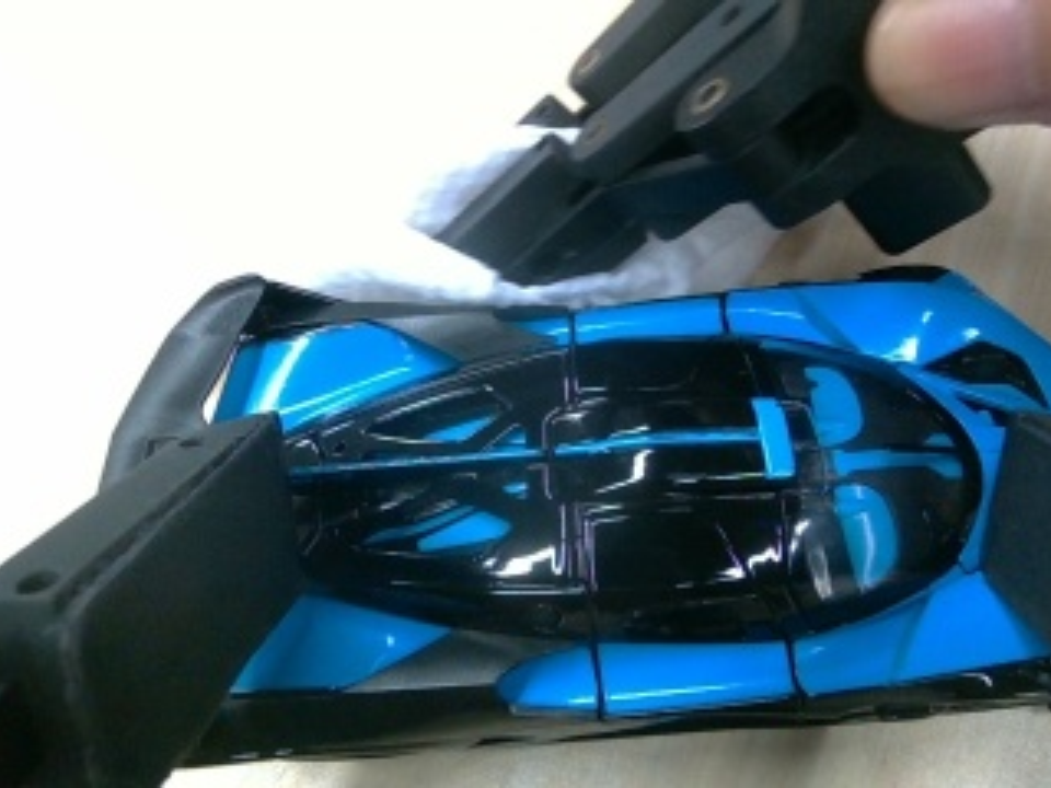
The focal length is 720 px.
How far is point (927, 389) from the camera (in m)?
0.09
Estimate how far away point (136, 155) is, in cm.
17.5
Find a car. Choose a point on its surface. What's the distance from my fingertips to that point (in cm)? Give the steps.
Where the fingertips would meet: at (629, 441), depth ≈ 11.4 cm
Car: at (642, 500), depth ≈ 8.6 cm
Ahead = object depth - fingertip depth = 8.6 - 11.4 = -2.8 cm
Right of the fingertips ≈ -0.1 cm
Down from the fingertips ≈ 0.5 cm
Straight-line distance = √(ahead² + right² + down²) = √((-2.8)² + (-0.1)² + 0.5²) = 2.8 cm
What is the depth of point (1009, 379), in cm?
8.8
